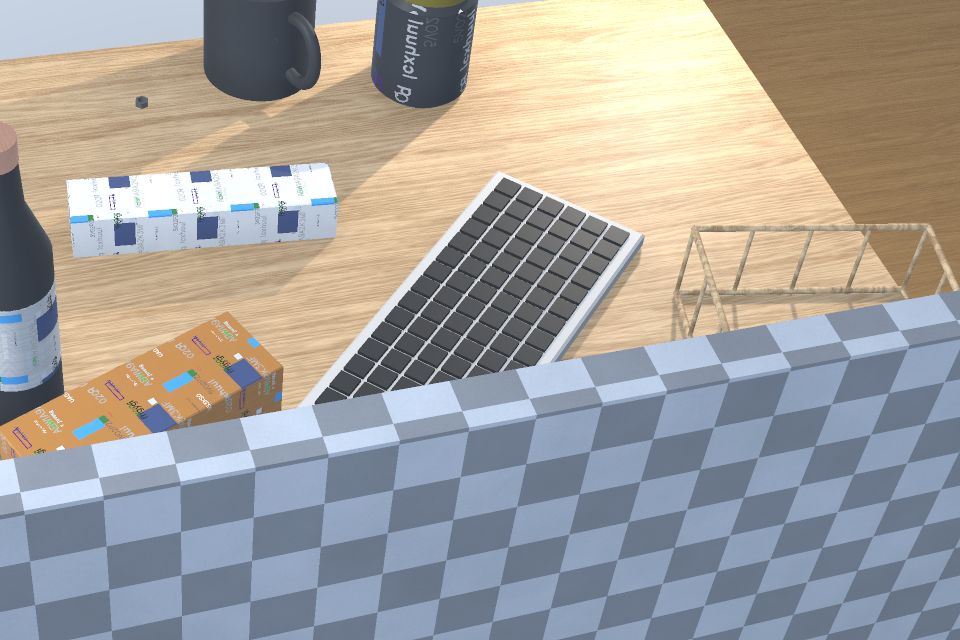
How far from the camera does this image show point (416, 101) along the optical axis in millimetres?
1433

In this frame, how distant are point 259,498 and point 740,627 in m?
0.25

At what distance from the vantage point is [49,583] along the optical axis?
0.53 m

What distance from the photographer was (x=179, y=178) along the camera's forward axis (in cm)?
129.7

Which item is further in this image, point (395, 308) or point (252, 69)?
point (252, 69)

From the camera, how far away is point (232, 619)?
0.58 metres

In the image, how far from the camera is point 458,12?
137.9 cm

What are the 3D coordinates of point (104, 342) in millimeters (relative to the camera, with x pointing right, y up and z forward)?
(-265, -16, 1226)

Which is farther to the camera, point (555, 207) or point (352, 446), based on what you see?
point (555, 207)

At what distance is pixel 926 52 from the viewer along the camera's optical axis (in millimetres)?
2887

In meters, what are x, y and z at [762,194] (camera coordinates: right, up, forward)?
(0.231, 0.103, 1.421)

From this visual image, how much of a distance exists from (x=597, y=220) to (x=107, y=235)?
372mm

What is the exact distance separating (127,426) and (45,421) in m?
0.05

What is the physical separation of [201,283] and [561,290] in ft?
0.87

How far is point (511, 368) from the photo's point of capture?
1.23 meters

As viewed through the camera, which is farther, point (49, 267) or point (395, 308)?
point (395, 308)

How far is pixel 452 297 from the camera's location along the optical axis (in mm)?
1273
